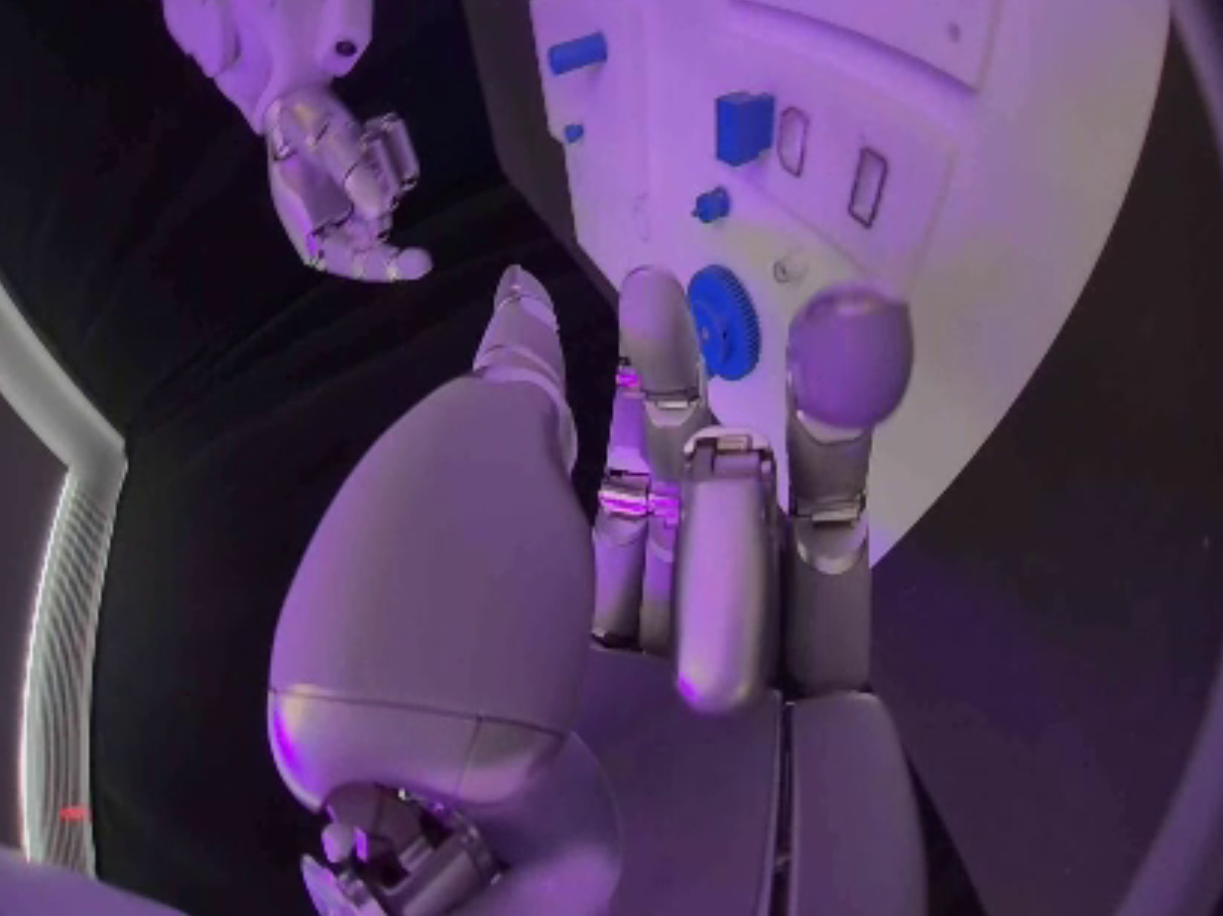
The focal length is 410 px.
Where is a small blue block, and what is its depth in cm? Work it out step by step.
Location: (745, 120)
Endpoints: (746, 93), (746, 162)
Apparent span = 162 - 93 = 69 px
True span: about 2.3 cm
Distance = focal length * true span / apparent span = 410 * 2.3 / 69 = 13.7 cm
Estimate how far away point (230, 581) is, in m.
0.646
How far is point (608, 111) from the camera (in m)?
0.248
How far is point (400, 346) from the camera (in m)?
0.891
